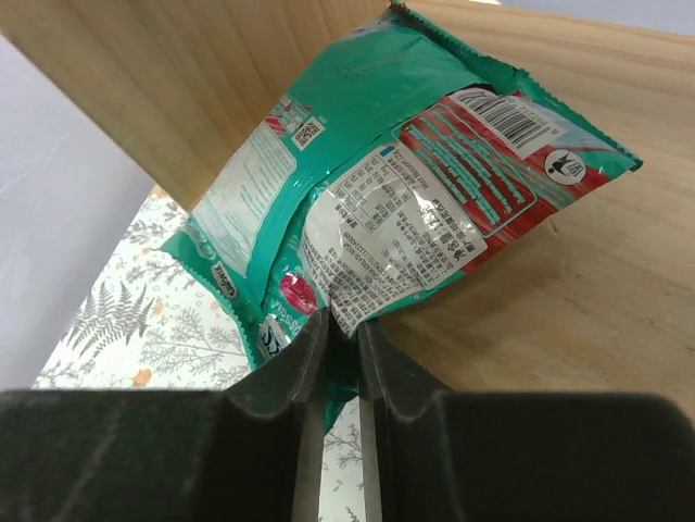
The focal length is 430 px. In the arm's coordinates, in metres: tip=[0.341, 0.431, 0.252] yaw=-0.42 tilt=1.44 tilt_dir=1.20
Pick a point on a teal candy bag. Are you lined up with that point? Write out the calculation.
Teal candy bag: pixel (414, 152)
Going straight down, the gripper lands at: (343, 320)
Gap right in the image ≈ 0.034 m
Gap up in the image ≈ 0.041 m
Image right, in the arm's axes = (cos(yaw), sin(yaw)) = (cos(-0.42), sin(-0.42)) = (0.913, -0.408)
Image up, in the arm's axes = (-sin(yaw), cos(yaw)) = (0.408, 0.913)
Move = gap right × image right + gap up × image up = 0.034 × (0.913, -0.408) + 0.041 × (0.408, 0.913) = (0.048, 0.024) m
Target = tip + move = (0.341, 0.431) + (0.048, 0.024) = (0.389, 0.455) m
Distance to move = √(0.048² + 0.024²) = 0.054 m
Lined up (within 0.02 m)? 0.054 ≥ 0.02, so no
